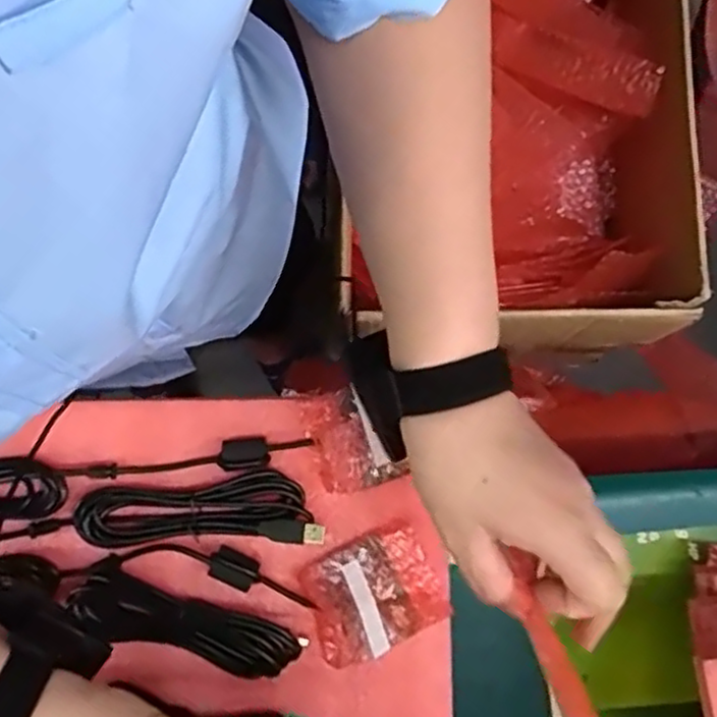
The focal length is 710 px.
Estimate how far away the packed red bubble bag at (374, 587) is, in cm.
45.7
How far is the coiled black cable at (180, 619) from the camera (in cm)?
45.7
